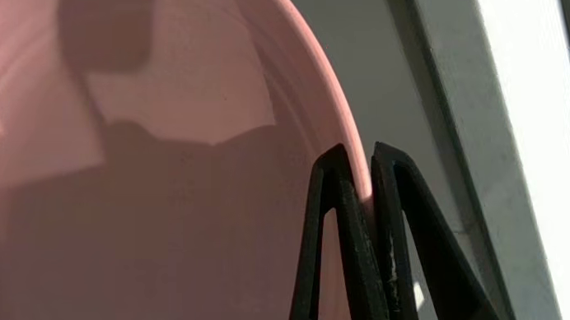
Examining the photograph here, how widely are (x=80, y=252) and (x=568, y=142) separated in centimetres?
36.4

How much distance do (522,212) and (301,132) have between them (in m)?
0.276

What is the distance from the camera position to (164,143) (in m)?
0.180

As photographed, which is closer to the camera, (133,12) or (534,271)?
(133,12)

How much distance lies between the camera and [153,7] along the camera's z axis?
17.3 centimetres

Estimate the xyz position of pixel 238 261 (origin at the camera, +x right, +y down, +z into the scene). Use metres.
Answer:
(-0.014, 0.031, 0.165)

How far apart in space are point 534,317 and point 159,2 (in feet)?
1.213

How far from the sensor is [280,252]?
0.155 metres

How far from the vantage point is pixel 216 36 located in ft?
0.538

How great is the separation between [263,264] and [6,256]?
0.109m

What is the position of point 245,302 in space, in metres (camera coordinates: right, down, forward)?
(-0.012, 0.044, 0.162)

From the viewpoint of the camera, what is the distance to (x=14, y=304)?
20.2 centimetres

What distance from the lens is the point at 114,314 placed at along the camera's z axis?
186 mm

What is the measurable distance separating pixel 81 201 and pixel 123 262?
0.028 m

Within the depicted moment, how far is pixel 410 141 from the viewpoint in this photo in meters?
0.410

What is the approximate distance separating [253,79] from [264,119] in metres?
0.012

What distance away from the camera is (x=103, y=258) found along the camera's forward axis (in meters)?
0.192

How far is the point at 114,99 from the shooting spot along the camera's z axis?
0.187m

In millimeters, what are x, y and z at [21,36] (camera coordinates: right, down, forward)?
(-90, -42, 193)

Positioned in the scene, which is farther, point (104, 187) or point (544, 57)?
point (544, 57)

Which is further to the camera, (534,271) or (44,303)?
(534,271)
